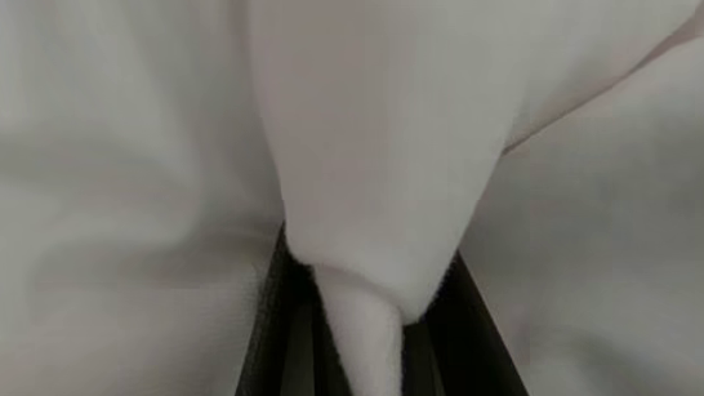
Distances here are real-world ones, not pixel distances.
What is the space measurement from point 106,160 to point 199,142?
1.7 cm

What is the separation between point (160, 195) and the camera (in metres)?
0.144

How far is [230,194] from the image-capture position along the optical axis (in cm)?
14.3

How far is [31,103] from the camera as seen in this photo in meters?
0.141

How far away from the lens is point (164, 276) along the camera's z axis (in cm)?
14.4

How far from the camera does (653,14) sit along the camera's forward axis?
142 millimetres

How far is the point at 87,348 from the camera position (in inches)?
5.51

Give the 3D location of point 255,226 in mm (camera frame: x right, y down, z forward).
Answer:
(-16, 5, 143)

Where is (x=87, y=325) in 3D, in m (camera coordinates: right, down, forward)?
(-0.046, 0.022, 0.142)

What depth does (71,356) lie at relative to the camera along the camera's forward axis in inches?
5.50

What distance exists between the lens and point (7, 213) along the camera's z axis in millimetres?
144

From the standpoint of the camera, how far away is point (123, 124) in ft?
0.467

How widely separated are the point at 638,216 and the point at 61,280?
0.098 meters

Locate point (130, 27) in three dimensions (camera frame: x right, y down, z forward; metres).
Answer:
(-0.037, -0.028, 0.140)
